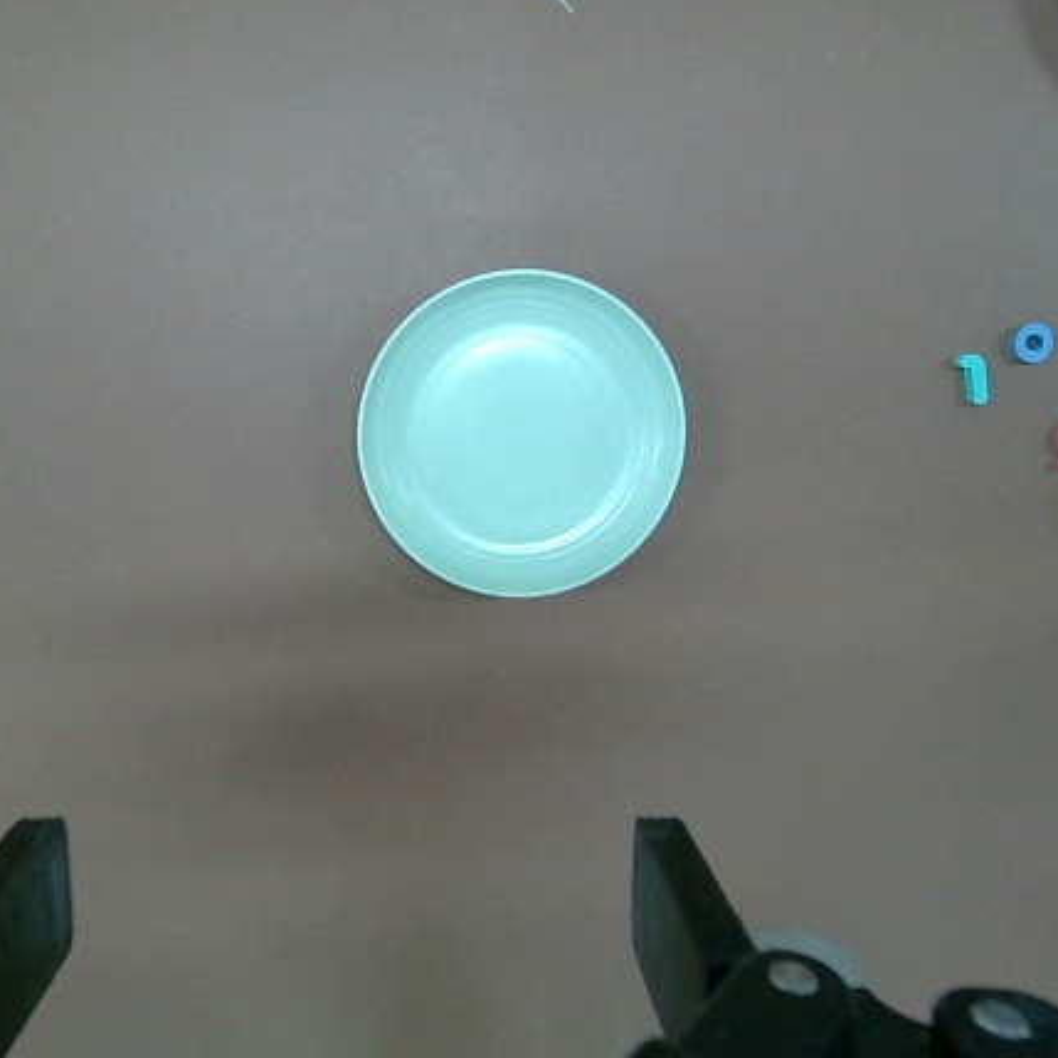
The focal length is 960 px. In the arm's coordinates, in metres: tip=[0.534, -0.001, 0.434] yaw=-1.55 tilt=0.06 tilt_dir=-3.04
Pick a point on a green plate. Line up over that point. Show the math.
Green plate: at (521, 467)
Going straight down, the gripper lands at: (394, 476)
Error right in the picture ≈ 0.079 m
Error up in the picture ≈ 0.002 m
Picture right, in the arm's axes = (cos(yaw), sin(yaw)) = (cos(-1.55), sin(-1.55)) = (0.021, -1.000)
Picture up, in the arm's axes = (-sin(yaw), cos(yaw)) = (1.000, 0.021)
Move = error right * picture right + error up * picture up = 0.079 * (0.021, -1.000) + 0.002 * (1.000, 0.021) = (0.004, -0.079) m
New position = tip + move = (0.534, -0.001) + (0.004, -0.079) = (0.538, -0.080) m
Distance to move = sqrt(0.004^2 + (-0.079)^2) = 0.079 m
Lined up before the move (within 0.02 m)? 0.079 >= 0.02, so no
